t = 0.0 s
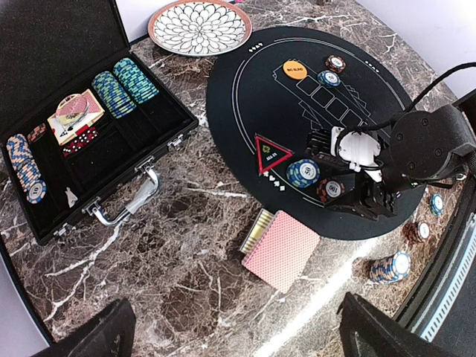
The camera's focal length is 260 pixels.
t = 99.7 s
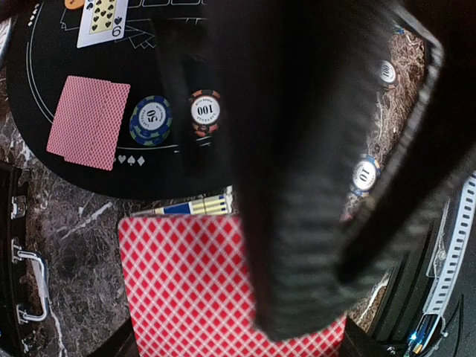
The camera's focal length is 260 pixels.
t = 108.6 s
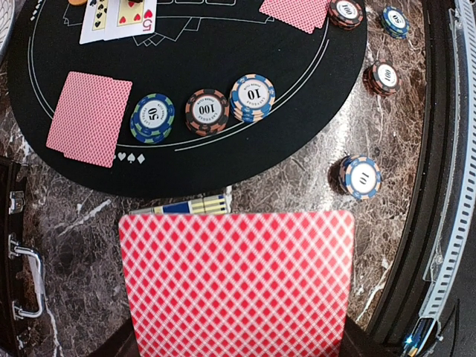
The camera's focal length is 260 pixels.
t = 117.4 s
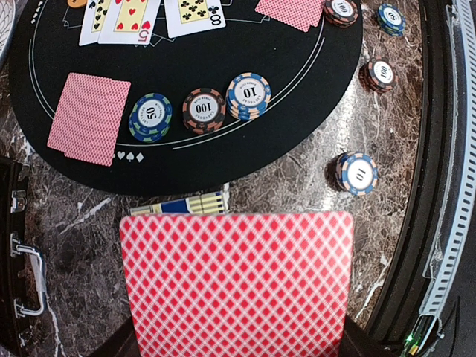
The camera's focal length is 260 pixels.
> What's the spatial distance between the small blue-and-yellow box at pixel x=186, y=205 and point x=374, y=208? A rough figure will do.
Around 19 centimetres
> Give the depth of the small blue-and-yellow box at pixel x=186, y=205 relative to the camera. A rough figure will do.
Around 23 centimetres
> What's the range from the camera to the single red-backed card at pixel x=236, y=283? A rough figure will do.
Around 6 centimetres
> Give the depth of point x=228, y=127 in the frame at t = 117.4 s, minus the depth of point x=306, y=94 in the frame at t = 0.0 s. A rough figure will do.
-20 centimetres
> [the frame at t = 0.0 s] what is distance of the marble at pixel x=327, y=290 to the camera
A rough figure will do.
Around 33 centimetres
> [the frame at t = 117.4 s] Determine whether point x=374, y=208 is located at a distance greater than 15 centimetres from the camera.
Yep
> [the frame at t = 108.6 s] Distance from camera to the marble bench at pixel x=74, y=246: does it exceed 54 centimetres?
Nope
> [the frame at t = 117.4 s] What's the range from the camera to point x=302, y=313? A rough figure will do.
Around 6 centimetres
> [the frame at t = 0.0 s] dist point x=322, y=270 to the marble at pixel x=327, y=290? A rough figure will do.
Around 3 centimetres
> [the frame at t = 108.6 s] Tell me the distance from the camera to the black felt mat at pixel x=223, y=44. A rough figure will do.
Around 24 centimetres
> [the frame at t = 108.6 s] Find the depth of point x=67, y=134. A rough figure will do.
Around 23 centimetres
